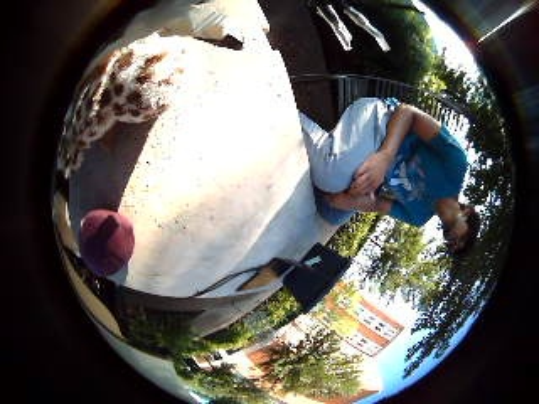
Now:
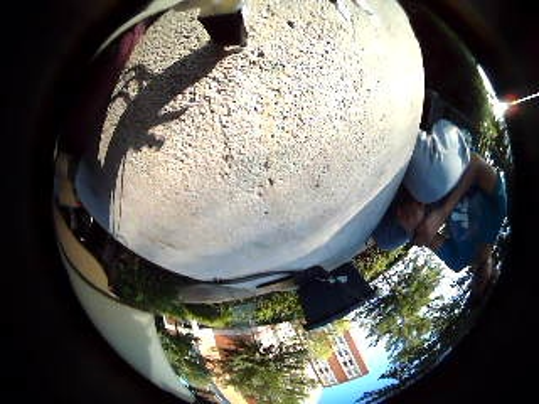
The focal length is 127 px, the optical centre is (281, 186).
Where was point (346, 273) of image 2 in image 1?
[316, 254]
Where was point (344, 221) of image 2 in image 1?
[261, 224]
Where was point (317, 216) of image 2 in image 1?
[230, 231]
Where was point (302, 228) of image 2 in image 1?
[225, 240]
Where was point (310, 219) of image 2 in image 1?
[226, 234]
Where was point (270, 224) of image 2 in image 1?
[201, 245]
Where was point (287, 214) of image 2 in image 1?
[206, 237]
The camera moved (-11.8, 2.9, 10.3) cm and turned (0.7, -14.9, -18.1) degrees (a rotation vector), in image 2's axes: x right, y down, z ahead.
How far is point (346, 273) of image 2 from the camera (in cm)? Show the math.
Match in image 1: (316, 254)
Lens distortion: too large to triangulate
Estimated depth ~ 66.9 cm
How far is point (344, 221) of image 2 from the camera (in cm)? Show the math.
Match in image 1: (261, 224)
Lens distortion: too large to triangulate
Estimated depth ~ 22.5 cm
